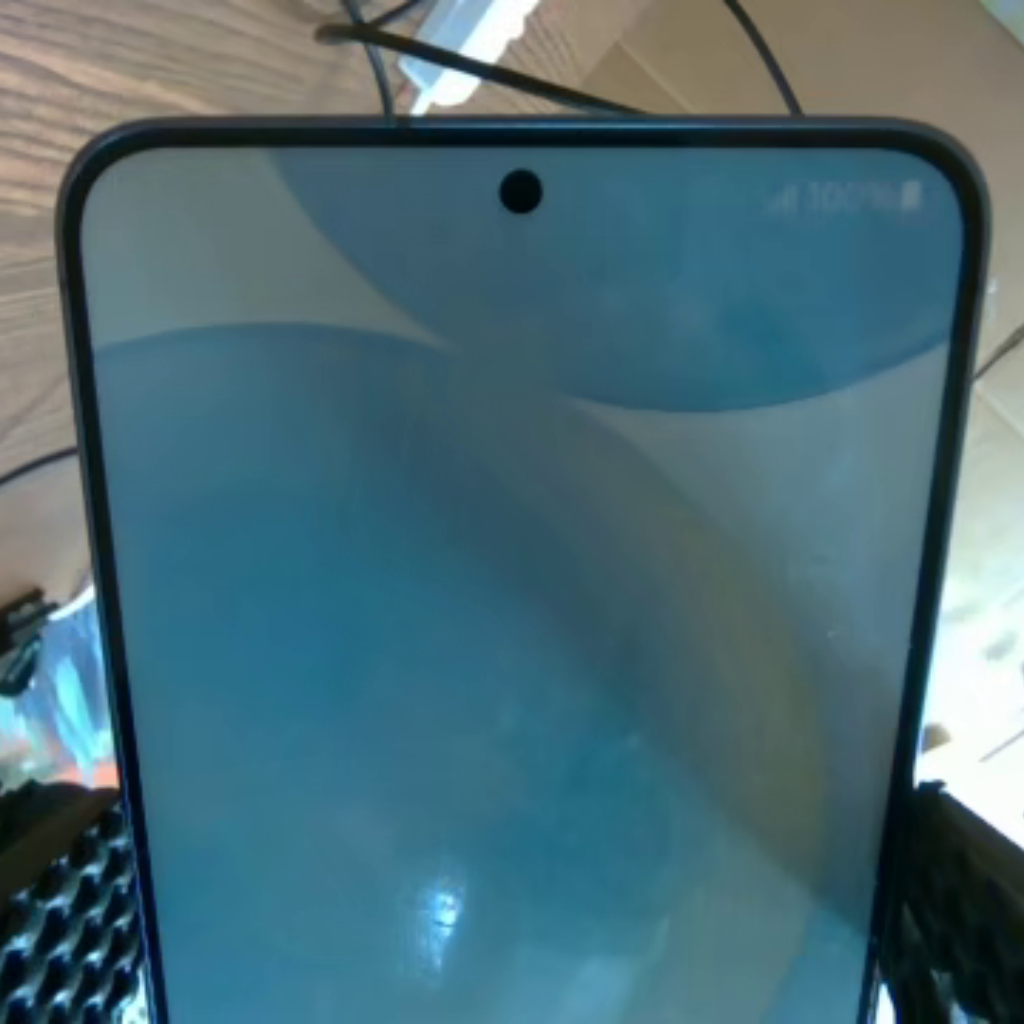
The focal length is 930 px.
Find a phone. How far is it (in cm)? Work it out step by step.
Location: (521, 374)
Endpoints: (98, 571), (940, 571)
Apparent span = 940 - 98 = 842 px
Real span: about 7.6 cm
Depth = focal length * real span / apparent span = 930 * 7.6 / 842 = 8.4 cm
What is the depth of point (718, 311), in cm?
7.6
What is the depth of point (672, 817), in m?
0.089
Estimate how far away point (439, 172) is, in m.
0.074
